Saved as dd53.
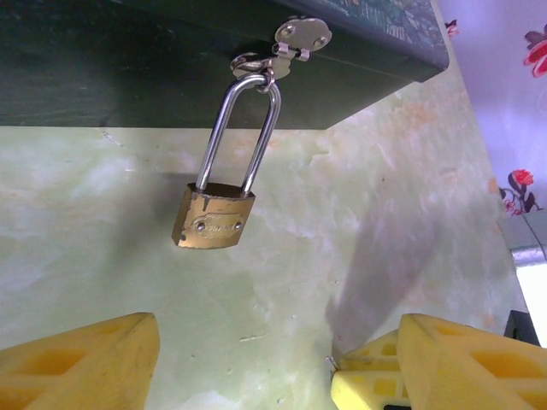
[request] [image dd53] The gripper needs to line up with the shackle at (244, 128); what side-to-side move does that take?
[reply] 0.019m to the left
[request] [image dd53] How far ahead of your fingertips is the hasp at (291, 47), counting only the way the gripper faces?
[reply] 0.050m
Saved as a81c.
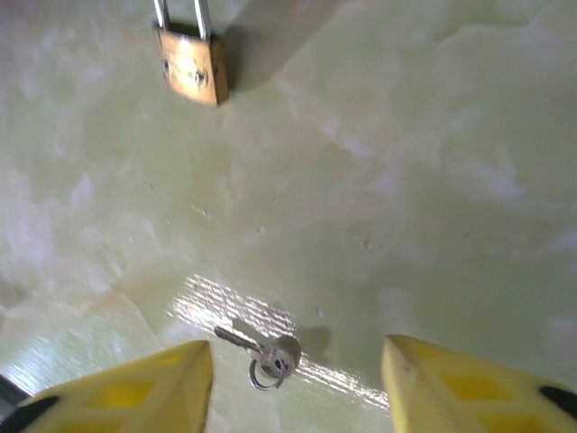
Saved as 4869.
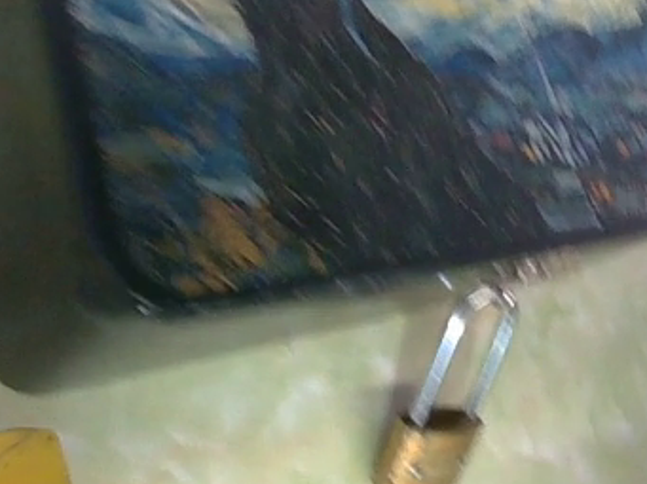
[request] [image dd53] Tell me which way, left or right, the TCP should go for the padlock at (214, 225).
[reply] left
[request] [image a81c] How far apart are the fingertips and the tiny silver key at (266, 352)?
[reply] 0.050m
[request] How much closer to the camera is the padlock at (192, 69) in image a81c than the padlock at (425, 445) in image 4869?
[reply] 0.090m
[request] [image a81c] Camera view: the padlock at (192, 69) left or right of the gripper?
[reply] left
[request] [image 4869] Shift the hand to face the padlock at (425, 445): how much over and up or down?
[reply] 0.001m to the left, 0.103m down
